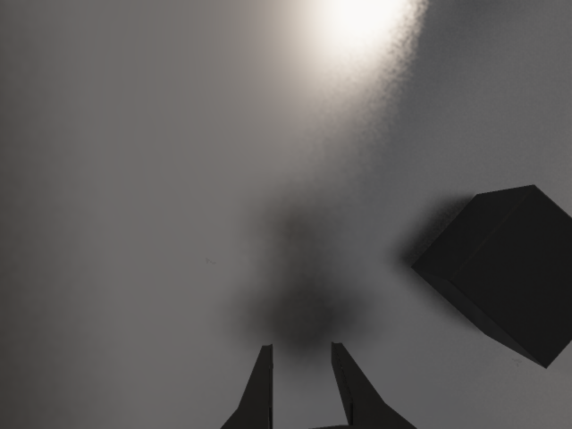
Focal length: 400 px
**To reach the cube at 508,270, how far do I go left or right, up or down, forward or back? A rough figure will do. Spell it out.**
Six centimetres right; three centimetres up; two centimetres back.

**if the hand moves 5 centimetres straight ahead, does it still fall short of the spot at pixel 72,345**
Nope.

**Does the spot at pixel 101,374 lie left or right of the jaws?**
Left.

**Could you work out the full three-part move from my fingertips to the spot at pixel 508,47? A rough figure will do. Spell it out.**
Eight centimetres right; ten centimetres up; three centimetres forward.

**which way to nudge the arm for the spot at pixel 72,345, left or right**
Left.

**To get the spot at pixel 101,374 straight ahead of the gripper, up or down in its camera view?**
Down.

